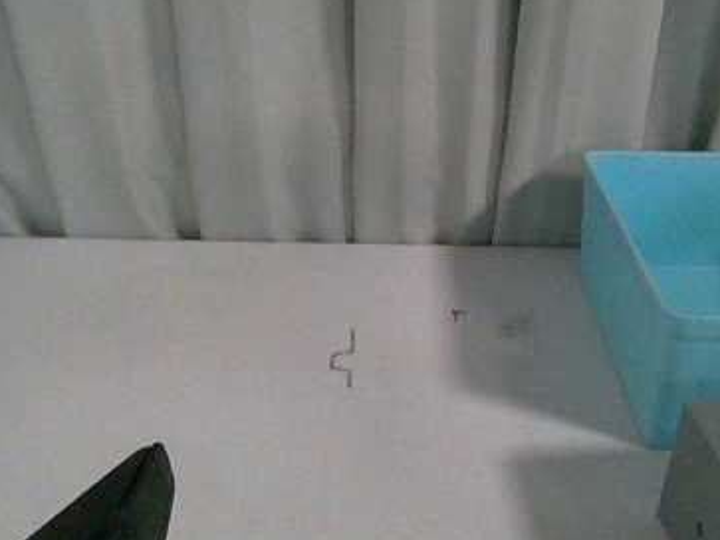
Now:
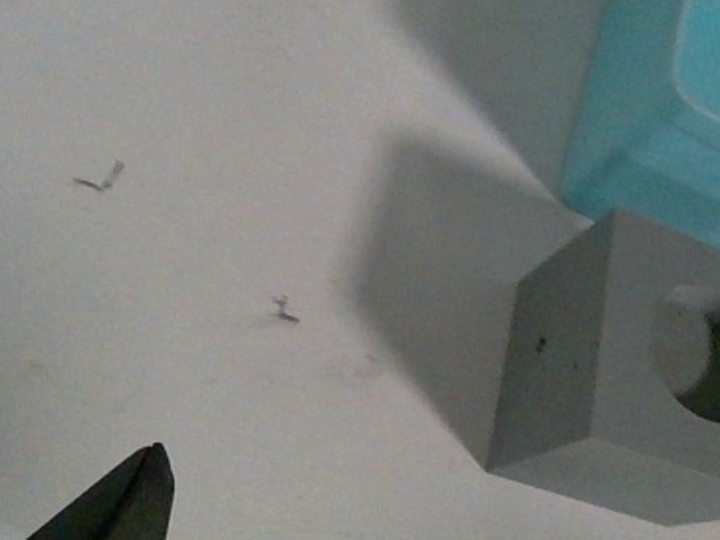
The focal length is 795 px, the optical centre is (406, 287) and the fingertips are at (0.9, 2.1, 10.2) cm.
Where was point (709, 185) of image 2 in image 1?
out of view
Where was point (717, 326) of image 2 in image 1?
out of view
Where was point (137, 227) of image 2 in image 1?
out of view
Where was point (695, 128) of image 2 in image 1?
[703, 332]
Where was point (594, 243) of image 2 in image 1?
[686, 432]
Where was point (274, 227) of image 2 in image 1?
out of view
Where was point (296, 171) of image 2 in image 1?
[456, 510]
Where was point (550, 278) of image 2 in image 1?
[675, 485]
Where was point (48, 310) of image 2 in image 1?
out of view
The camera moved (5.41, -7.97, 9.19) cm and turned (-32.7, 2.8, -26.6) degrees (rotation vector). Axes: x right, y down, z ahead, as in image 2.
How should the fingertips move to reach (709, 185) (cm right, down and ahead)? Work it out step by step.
Same point in image 1: out of view, so can't triangulate
Depth ≈ 33.0 cm
Right of the camera = (x - centre x) · depth / focal length = (709 - 406) · 33.0 / 795 = 12.6 cm
Down from the camera = (y - centre y) · depth / focal length = (185 - 287) · 33.0 / 795 = -4.2 cm
Offset = (right, down, depth) - fingertips = (12.6, -4.2, 33.0) - (0.9, 2.1, 10.2) = (11.7, -6.3, 22.8) cm
If I closed now, would that point be between the fingertips? no
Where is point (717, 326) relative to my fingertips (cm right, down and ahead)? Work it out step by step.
Same point in image 1: out of view, so can't triangulate
Depth ≈ 30.0 cm
Right of the camera = (x - centre x) · depth / focal length = (717 - 406) · 30.0 / 795 = 11.7 cm
Down from the camera = (y - centre y) · depth / focal length = (326 - 287) · 30.0 / 795 = 1.5 cm
Offset = (right, down, depth) - fingertips = (11.7, 1.5, 30.0) - (0.9, 2.1, 10.2) = (10.8, -0.6, 19.8) cm
If I closed now, would that point be between the fingertips? no
